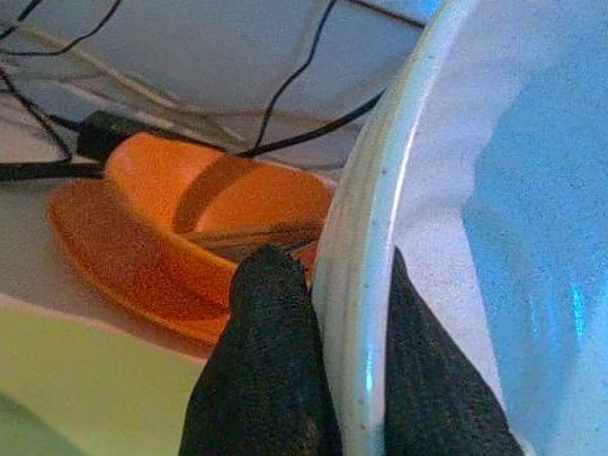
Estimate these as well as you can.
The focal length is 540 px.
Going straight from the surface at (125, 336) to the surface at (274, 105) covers 11 inches.
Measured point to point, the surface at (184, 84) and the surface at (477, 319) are 16 inches apart.
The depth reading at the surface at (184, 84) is 19 inches.
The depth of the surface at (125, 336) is 11 inches.
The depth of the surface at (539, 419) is 6 inches.
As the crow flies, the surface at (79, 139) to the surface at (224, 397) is 18 inches.
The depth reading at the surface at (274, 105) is 19 inches.
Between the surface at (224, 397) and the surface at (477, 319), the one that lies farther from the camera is the surface at (477, 319).
